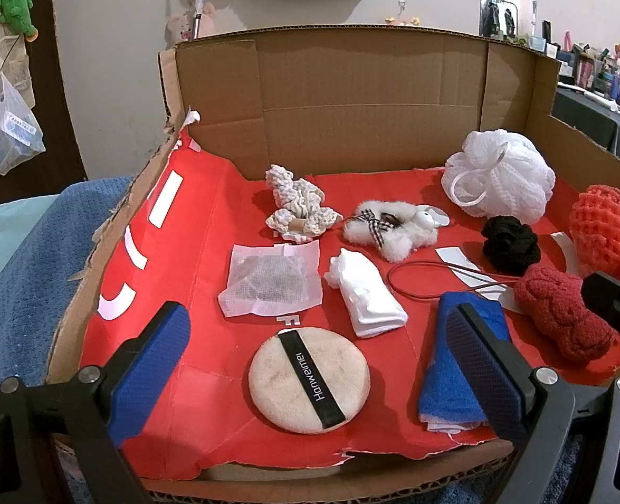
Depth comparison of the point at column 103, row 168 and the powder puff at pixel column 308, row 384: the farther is the point at column 103, row 168.
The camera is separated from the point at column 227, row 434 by 12.2 cm.
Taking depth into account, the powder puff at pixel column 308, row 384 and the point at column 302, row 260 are 8.2 cm apart.
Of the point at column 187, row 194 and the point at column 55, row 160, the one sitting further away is the point at column 55, row 160.
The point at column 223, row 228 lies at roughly 22.2 cm from the camera.
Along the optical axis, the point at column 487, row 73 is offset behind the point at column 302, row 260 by 4.3 cm.
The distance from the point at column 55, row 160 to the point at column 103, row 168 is 26.8 cm.
